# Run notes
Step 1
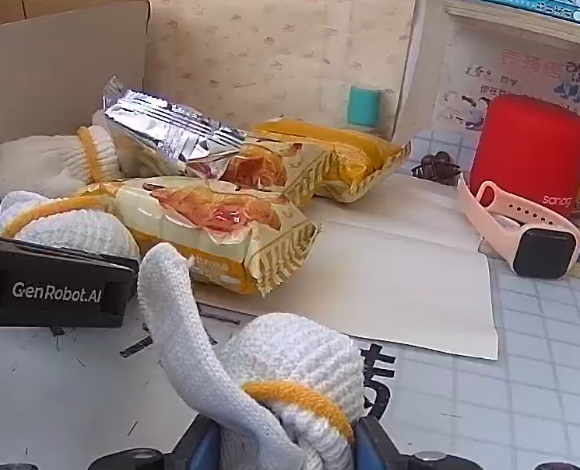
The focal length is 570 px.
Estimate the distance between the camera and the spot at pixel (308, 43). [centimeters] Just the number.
49.7

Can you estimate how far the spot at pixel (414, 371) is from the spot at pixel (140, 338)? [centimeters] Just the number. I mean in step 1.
12.0

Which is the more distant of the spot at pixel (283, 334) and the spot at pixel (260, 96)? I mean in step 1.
spot at pixel (260, 96)

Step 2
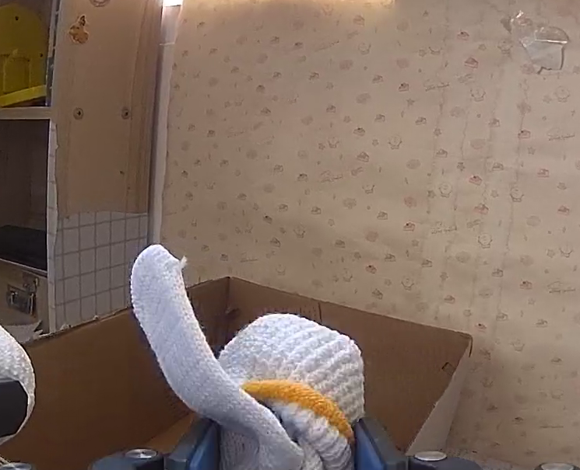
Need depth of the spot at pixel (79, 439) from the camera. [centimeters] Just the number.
37.3

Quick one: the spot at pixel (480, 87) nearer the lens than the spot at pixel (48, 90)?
yes

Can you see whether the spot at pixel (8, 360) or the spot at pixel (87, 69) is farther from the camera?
spot at pixel (87, 69)

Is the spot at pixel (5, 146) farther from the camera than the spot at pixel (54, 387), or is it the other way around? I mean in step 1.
spot at pixel (5, 146)

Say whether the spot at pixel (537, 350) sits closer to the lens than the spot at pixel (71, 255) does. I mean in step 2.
yes

